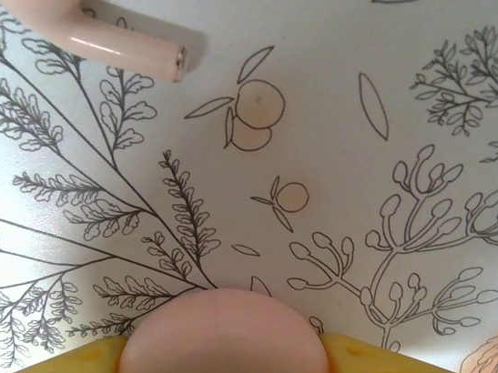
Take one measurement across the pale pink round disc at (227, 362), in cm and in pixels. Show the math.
Physical size ~ 4.5 cm
Edges: (120, 362), (327, 362)
Size in pixels = 327 - 120 = 207 px
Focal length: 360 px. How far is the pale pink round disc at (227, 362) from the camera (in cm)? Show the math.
Depth = focal length * physical size / size in pixels = 360 * 4.5 / 207 = 7.8 cm
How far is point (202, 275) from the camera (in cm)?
8.3
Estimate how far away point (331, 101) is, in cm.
6.6
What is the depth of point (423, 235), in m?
0.079
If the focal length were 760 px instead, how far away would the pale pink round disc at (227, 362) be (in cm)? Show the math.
Depth = focal length * physical size / size in pixels = 760 * 4.5 / 207 = 16.5 cm
